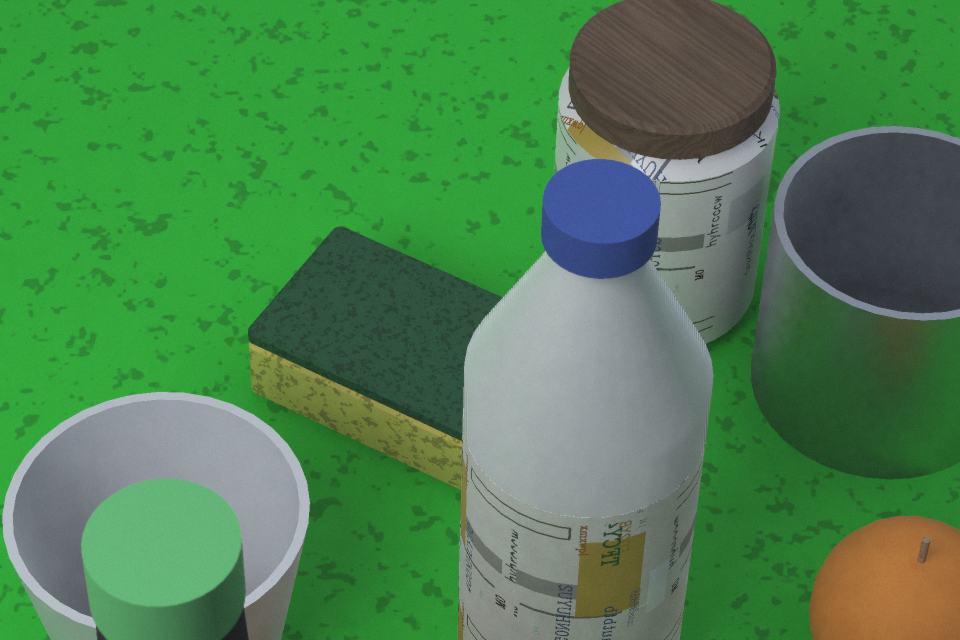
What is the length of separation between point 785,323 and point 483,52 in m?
0.215

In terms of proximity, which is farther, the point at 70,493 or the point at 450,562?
the point at 450,562

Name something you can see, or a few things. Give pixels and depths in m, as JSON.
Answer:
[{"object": "sponge", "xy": [373, 350], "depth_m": 0.891}]

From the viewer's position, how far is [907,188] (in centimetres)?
91.5

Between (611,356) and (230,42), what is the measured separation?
0.384 metres

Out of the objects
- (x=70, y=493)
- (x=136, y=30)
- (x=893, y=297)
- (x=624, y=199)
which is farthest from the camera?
(x=136, y=30)

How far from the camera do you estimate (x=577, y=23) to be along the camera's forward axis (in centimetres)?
104.8

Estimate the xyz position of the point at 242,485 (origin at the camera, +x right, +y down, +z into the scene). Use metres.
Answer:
(-0.073, 0.051, 0.826)

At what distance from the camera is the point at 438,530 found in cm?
88.2

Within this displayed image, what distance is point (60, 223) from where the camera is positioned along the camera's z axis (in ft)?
3.186

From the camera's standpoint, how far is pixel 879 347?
852 mm

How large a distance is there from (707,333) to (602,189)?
0.252m

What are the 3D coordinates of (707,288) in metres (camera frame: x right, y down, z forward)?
(0.077, -0.011, 0.908)

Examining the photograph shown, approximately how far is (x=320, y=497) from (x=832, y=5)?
0.314 meters

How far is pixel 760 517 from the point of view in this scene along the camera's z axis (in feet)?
2.915

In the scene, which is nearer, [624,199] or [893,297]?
[624,199]

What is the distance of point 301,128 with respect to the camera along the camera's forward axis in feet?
3.301

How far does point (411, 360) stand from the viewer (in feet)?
2.913
